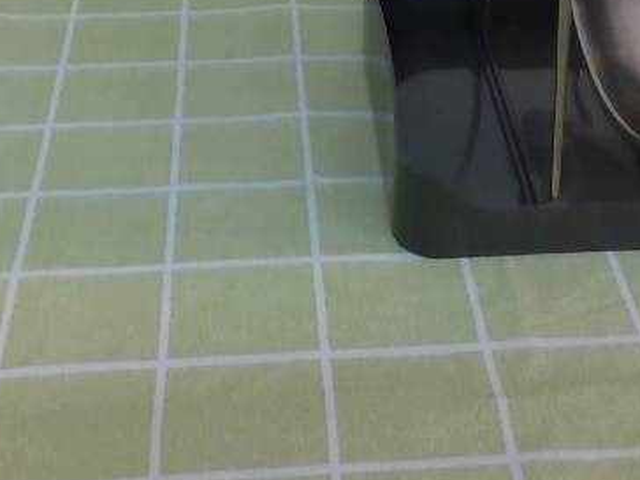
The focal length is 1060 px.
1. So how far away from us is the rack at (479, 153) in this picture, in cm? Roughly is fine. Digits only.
43
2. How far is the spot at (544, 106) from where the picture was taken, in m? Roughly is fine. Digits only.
0.46
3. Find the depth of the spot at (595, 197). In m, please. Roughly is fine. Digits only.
0.41
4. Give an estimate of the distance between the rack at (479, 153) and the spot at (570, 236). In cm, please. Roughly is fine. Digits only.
7
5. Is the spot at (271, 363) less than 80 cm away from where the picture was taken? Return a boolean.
true
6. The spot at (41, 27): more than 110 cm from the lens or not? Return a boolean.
false
